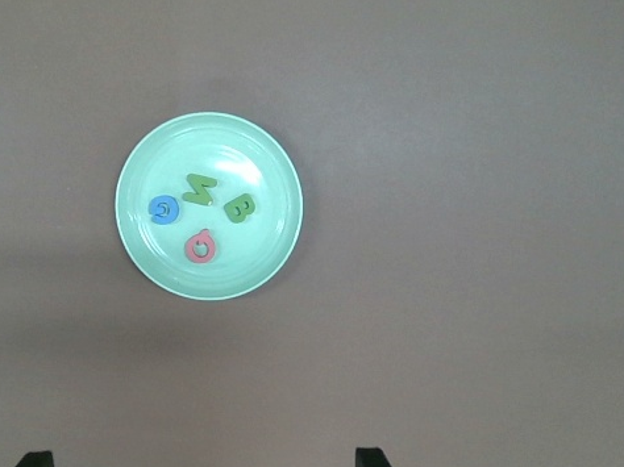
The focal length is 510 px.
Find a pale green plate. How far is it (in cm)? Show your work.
Pixel: (207, 191)
Opposite edges: (116, 206), (302, 206)
Span in pixels = 302 − 116 = 186 px
Physical span ≈ 19.8 cm
Distance from the camera = focal length × physical span ÷ span in pixels = 510 × 19.8 ÷ 186 = 54.3 cm
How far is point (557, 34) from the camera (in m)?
0.529
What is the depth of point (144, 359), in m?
0.595
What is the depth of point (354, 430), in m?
0.605
